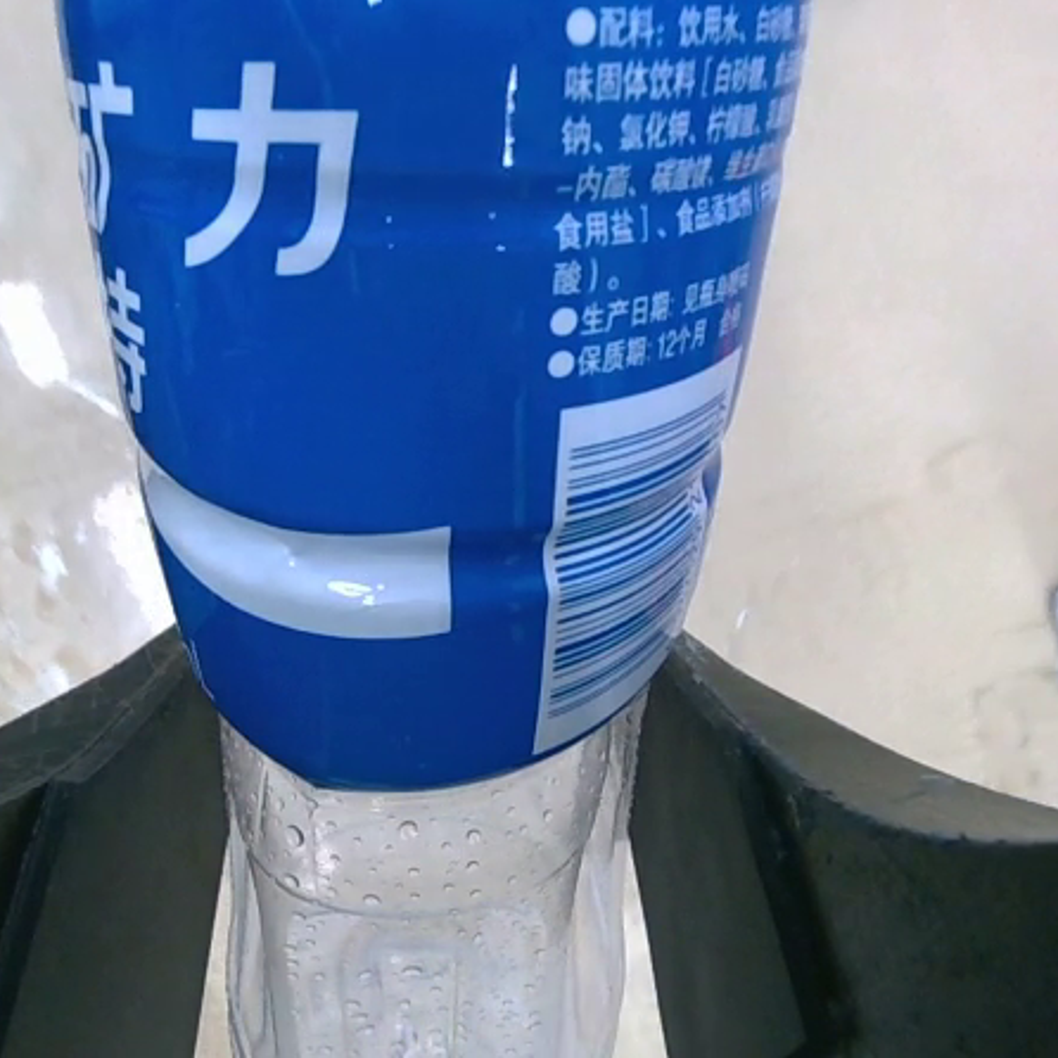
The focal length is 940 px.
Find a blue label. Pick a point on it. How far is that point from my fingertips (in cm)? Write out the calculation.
Where the fingertips would meet: at (429, 615), depth: about 14.9 cm
Blue label: at (432, 181), depth: about 6.0 cm
Ahead = object depth - fingertip depth = 6.0 - 14.9 = -8.9 cm
Right of the fingertips: about 0.1 cm
Down from the fingertips: about -3.9 cm
Straight-line distance = sqrt(ahead^2 + right^2 + down^2) = sqrt((-8.9)^2 + 0.1^2 + (-3.9)^2) = 9.7 cm
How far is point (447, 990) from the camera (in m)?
0.118
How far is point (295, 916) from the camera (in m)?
0.115
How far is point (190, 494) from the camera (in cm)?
7.8
